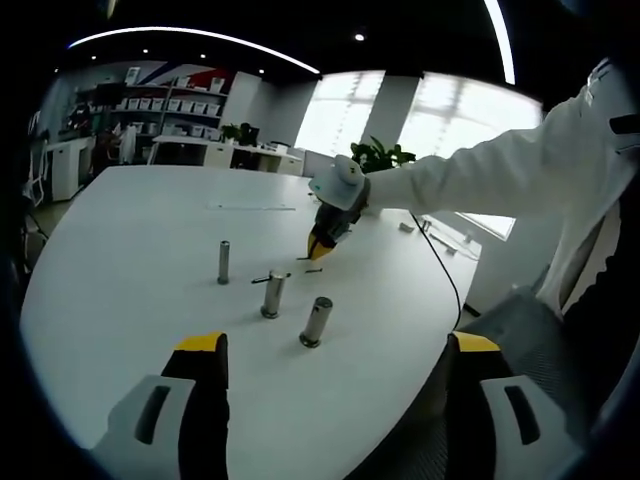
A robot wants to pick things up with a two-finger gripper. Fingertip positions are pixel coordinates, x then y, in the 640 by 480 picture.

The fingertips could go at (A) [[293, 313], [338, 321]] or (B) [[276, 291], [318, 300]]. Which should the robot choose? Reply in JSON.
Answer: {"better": "A", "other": "misses"}

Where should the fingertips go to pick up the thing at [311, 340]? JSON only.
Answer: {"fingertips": [[293, 306], [342, 335]]}

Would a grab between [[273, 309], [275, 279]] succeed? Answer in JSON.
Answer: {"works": true}

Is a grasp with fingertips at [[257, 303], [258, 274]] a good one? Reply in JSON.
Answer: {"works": false, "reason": "blocked"}

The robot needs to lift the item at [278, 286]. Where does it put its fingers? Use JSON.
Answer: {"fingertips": [[251, 302], [292, 285]]}

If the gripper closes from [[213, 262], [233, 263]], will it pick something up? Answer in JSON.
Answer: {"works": true}

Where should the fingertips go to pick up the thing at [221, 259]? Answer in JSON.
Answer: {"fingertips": [[215, 269], [231, 255]]}

